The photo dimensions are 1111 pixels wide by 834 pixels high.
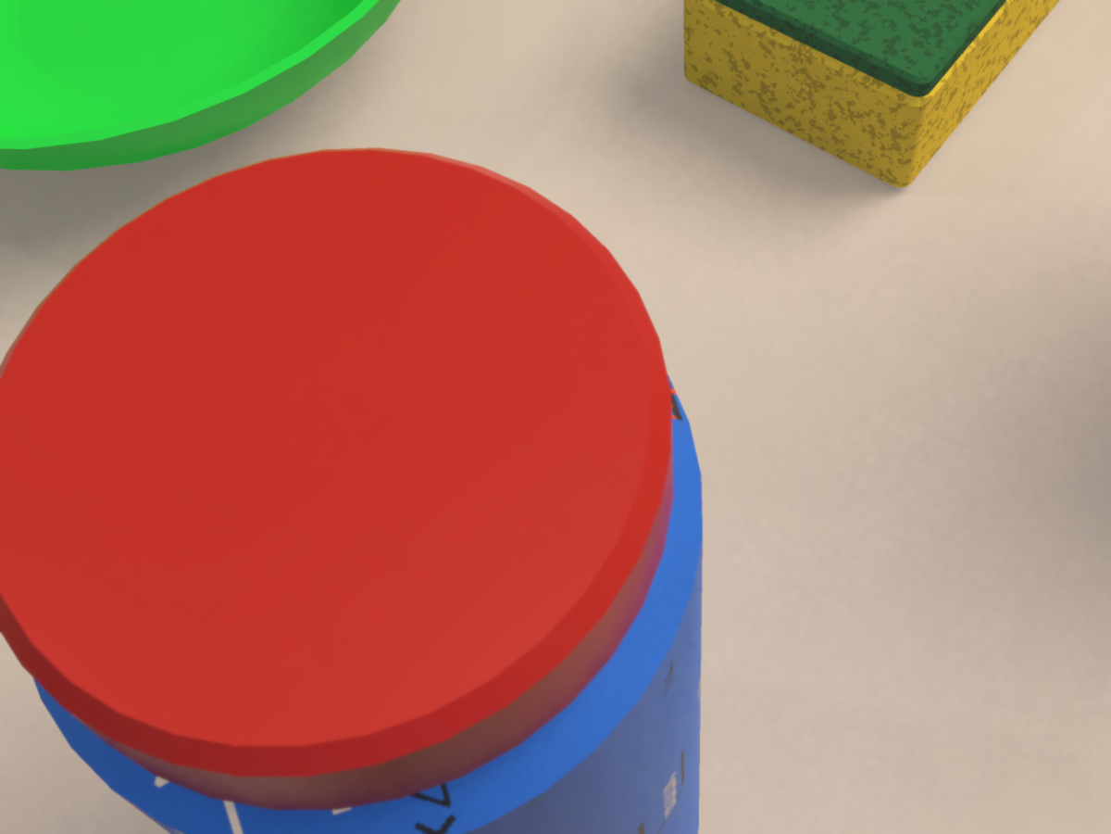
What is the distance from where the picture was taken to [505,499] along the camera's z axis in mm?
128

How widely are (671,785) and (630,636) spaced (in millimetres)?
51

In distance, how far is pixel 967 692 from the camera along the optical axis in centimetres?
27.0

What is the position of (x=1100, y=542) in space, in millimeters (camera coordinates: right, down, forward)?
(108, 25, 283)

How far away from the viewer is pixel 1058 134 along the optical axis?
333 millimetres

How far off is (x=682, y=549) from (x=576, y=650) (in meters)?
0.025

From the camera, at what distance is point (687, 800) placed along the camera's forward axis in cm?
20.6

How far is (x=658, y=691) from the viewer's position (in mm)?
146

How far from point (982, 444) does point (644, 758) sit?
0.537 feet

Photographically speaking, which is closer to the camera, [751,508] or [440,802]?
[440,802]

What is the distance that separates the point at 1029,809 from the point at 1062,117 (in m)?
0.165

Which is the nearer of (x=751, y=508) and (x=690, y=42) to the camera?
(x=751, y=508)

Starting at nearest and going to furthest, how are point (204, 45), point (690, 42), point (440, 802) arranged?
point (440, 802) < point (690, 42) < point (204, 45)

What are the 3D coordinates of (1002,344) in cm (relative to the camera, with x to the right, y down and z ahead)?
(9.6, -1.6, 30.7)

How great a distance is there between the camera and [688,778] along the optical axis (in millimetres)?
198

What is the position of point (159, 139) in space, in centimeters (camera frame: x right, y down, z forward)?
(-8.4, -5.9, 30.3)

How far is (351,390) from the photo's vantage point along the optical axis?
0.443 ft

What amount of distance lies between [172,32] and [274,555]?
276mm

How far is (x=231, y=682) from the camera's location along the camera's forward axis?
122 millimetres

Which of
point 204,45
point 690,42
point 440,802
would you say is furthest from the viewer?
point 204,45

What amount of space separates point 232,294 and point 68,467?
23 mm

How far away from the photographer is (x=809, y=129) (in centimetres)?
33.2
